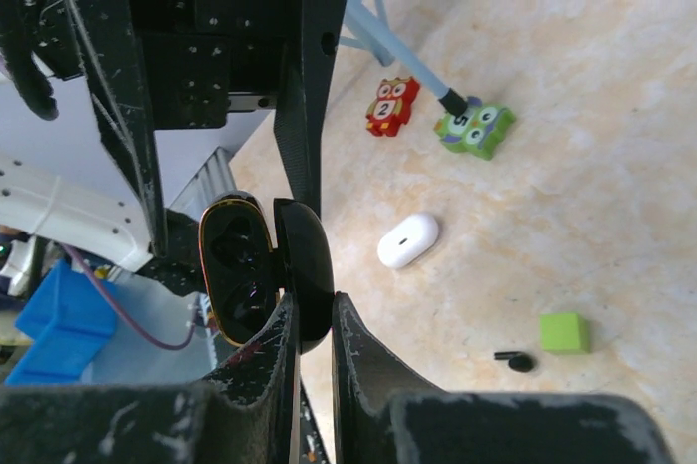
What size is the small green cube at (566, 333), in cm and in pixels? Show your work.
Real span ≈ 3.2 cm
Edges: (541, 335), (589, 332)
Span in pixels = √((589 − 541)² + (335 − 332)²) = 48 px
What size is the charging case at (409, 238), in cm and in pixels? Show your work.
Real span ≈ 6.7 cm
Edges: (380, 260), (436, 219)
Span in pixels = √((436 − 380)² + (260 − 219)²) = 69 px
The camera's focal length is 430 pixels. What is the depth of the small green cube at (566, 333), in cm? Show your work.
Distance from the camera = focal length × real span ÷ span in pixels = 430 × 3.2 ÷ 48 = 28.7 cm
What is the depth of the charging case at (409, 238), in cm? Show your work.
Distance from the camera = focal length × real span ÷ span in pixels = 430 × 6.7 ÷ 69 = 41.8 cm
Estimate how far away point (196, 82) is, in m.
0.192
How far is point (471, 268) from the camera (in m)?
0.385
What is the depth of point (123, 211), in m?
0.478
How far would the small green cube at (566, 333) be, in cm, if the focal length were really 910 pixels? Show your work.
Distance from the camera = focal length × real span ÷ span in pixels = 910 × 3.2 ÷ 48 = 60.7 cm
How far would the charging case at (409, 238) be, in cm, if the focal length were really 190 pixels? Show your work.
Distance from the camera = focal length × real span ÷ span in pixels = 190 × 6.7 ÷ 69 = 18.4 cm
